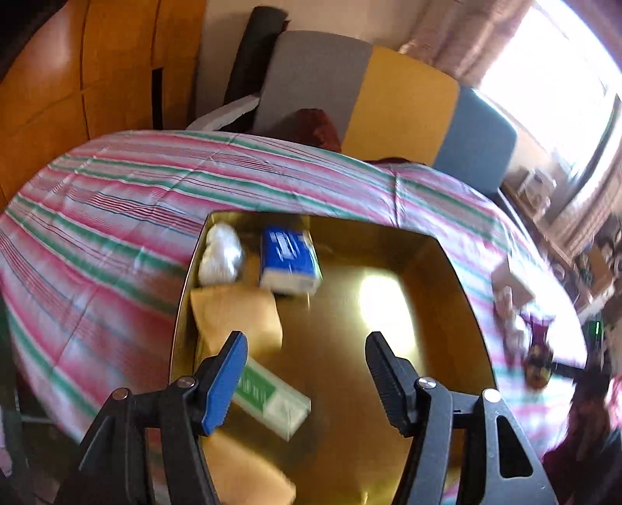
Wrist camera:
1. Suppose another picture is butted against this photo's left edge. Is the gold box @ (447, 295) nearer that shared border than the opposite edge?
A. yes B. no
B
2. If you convert top-origin pixel y to y-up coordinates using y' = height - y, which has the larger y', the green-and-white packet @ (272, 396) or the blue tissue pack?
A. the green-and-white packet B. the blue tissue pack
B
3. If the photo is trimmed a little at a time from the bottom, which of the blue tissue pack or the green-and-white packet @ (272, 396) gets cut off first?
A. the green-and-white packet B. the blue tissue pack
A
